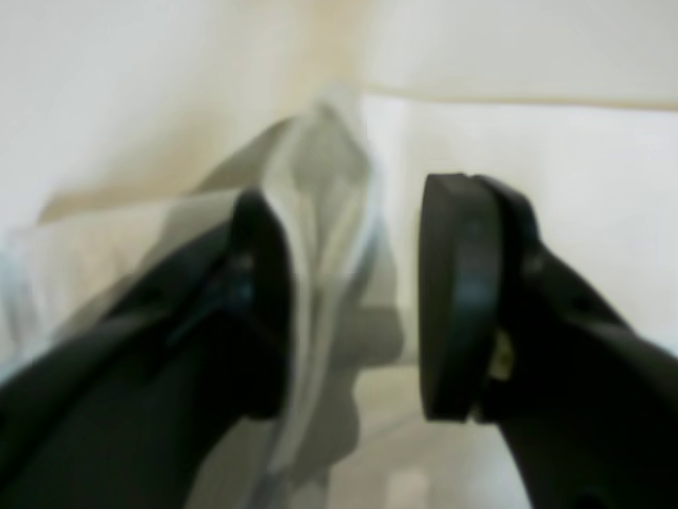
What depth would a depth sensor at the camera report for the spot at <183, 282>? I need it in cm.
about 9.3 centimeters
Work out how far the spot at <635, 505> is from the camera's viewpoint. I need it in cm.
about 6.6 centimeters
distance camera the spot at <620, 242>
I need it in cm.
about 17.5 centimeters
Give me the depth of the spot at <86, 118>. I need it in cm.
about 13.6 centimeters
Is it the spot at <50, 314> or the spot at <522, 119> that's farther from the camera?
the spot at <522, 119>
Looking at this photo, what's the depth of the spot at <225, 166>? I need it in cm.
about 14.4 centimeters
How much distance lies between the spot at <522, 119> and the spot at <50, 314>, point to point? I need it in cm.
about 13.2 centimeters
